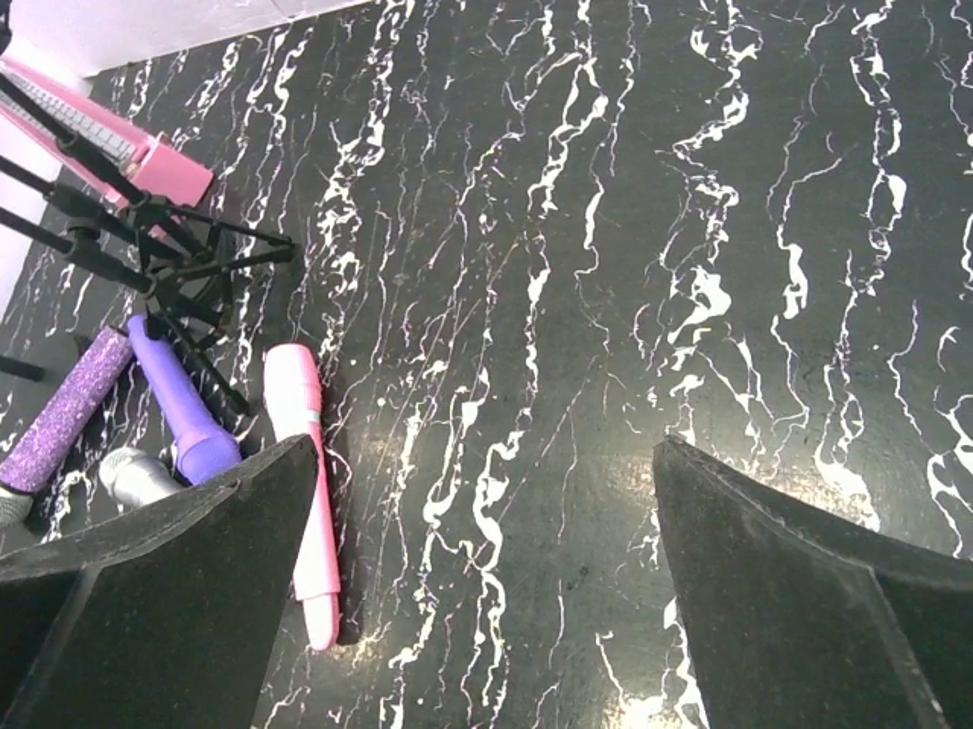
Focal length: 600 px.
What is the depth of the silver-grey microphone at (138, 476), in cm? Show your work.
Real size ≈ 4.9 cm
Opposite edges: (111, 495), (160, 462)
Apparent size = √((160 - 111)² + (495 - 462)²) = 59 px
Distance = focal length × real size / apparent size = 600 × 4.9 / 59 = 49.8 cm
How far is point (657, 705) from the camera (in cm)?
34.4
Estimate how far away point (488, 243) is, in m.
0.49
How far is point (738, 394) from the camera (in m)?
0.38
